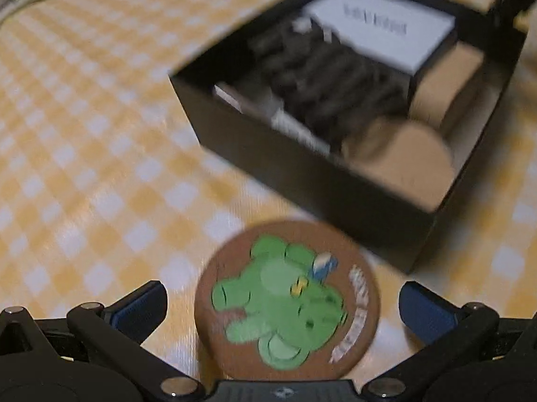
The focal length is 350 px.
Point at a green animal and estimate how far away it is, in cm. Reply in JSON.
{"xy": [293, 312], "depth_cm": 18.1}
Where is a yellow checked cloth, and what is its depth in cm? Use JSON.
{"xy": [62, 182], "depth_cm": 24.6}
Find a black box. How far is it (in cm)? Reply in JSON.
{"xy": [392, 227], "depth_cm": 16.5}
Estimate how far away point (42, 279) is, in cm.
20.3
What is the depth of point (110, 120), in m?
0.277
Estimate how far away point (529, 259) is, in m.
0.180
